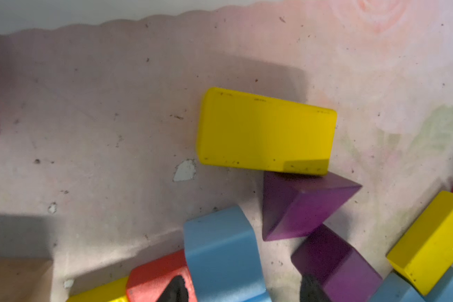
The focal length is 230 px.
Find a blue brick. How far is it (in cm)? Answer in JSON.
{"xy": [220, 239], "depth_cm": 10.0}
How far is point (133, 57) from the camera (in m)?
0.101
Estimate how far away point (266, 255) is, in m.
0.133
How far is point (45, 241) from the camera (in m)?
0.102
